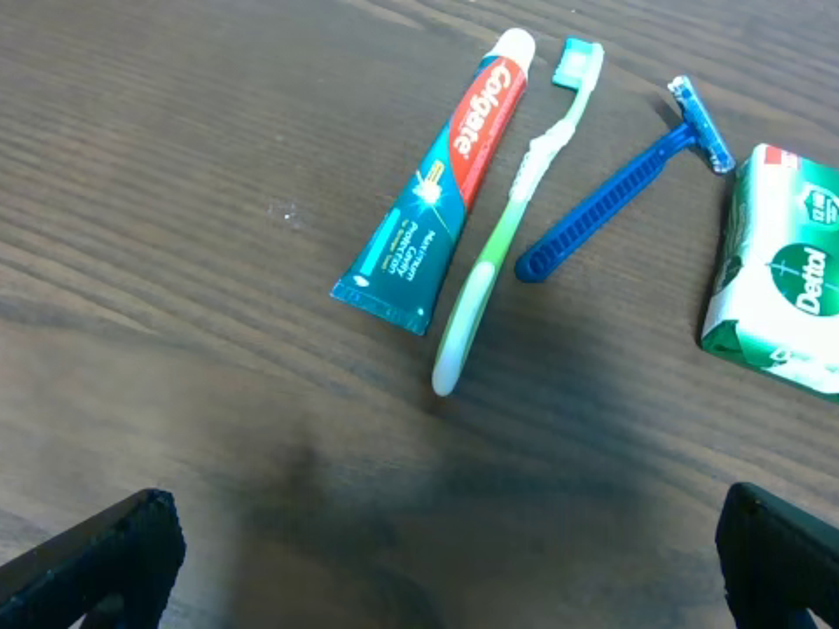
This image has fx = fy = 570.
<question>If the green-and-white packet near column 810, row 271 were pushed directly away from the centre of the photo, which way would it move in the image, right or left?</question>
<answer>right</answer>
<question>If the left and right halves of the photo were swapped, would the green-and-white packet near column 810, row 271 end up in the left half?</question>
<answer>yes</answer>
